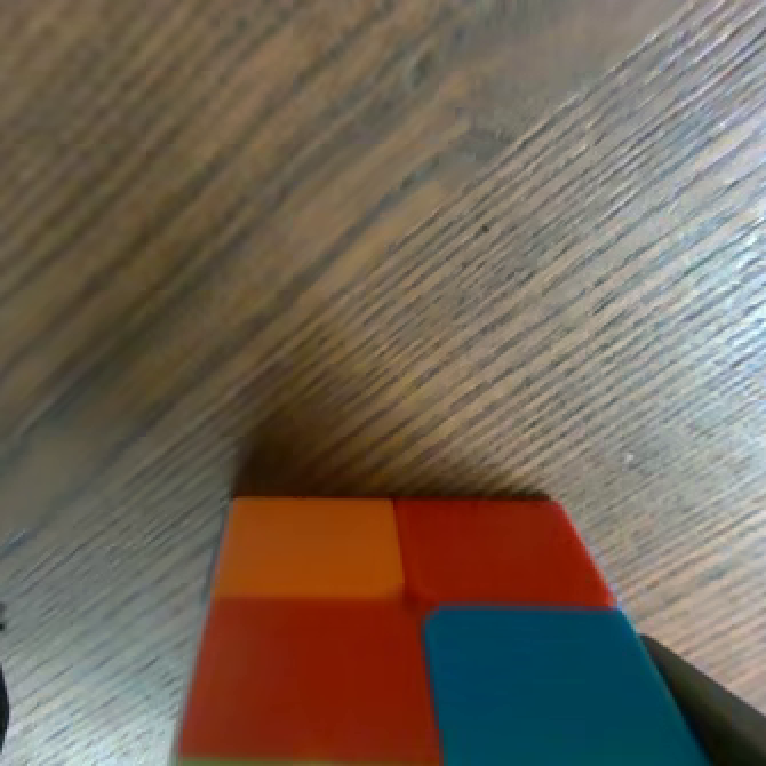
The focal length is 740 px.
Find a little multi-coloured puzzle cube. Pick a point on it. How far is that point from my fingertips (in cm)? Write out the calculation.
Where the fingertips would meet: at (284, 679), depth ≈ 9.5 cm
Little multi-coloured puzzle cube: at (426, 684), depth ≈ 7.4 cm
Ahead = object depth − fingertip depth = 7.4 − 9.5 = -2.1 cm
Right of the fingertips ≈ 1.4 cm
Down from the fingertips ≈ -0.7 cm
Total distance = √(ahead² + right² + down²) = √((-2.1)² + 1.4² + (-0.7)²) = 2.6 cm
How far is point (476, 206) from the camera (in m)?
0.096
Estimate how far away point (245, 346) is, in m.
0.104
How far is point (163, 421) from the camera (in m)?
0.110
